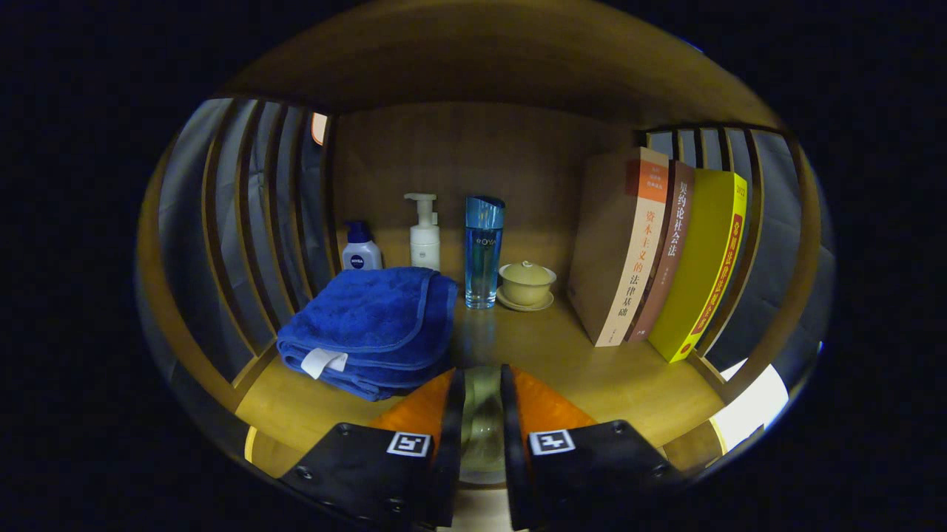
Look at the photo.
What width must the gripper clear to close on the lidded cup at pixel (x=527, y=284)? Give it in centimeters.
approximately 7.1 centimeters
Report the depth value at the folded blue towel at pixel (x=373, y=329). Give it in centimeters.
approximately 20.2 centimeters
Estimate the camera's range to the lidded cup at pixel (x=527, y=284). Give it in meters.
approximately 0.329 meters
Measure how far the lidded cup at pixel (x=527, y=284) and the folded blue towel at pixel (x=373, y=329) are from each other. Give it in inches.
approximately 8.3 inches
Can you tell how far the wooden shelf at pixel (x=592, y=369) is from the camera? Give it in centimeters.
approximately 23.9 centimeters
